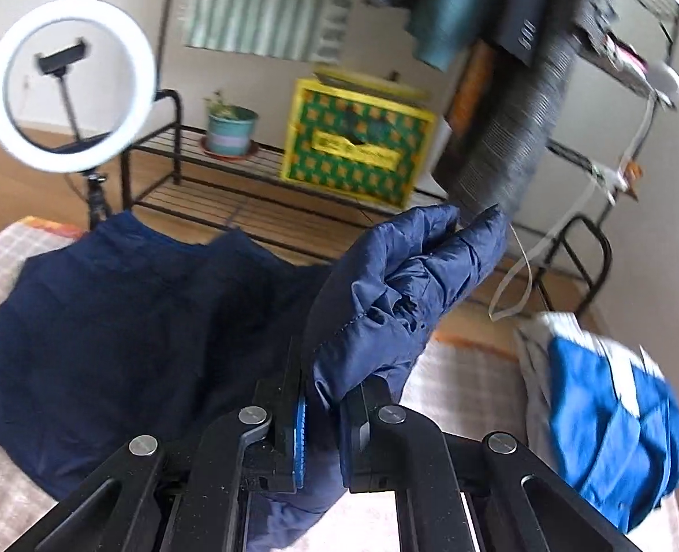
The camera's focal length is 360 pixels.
What's farther from the viewpoint: the spot at pixel (252,369) or the spot at pixel (275,268)?
1: the spot at pixel (252,369) 2: the spot at pixel (275,268)

2

Is the spot at pixel (252,253) at less than 200 mm from the camera?
1: Yes 2: No

2

Roughly how far is the spot at pixel (252,253) from the spot at pixel (275,268) in the actual scene?
1: 38 mm 2: 73 mm

1

What's the range from the camera to the spot at pixel (93,221)?
1: 304 mm 2: 460 mm 3: 133 mm 4: 201 mm

2

I need the depth offset of the spot at pixel (578,239) relative to the spot at pixel (23,288), please.
1: 511 mm 2: 813 mm 3: 1294 mm

2

Compute the depth of the spot at pixel (67,156) in camera coordinates.
1: 369 mm 2: 245 mm

1

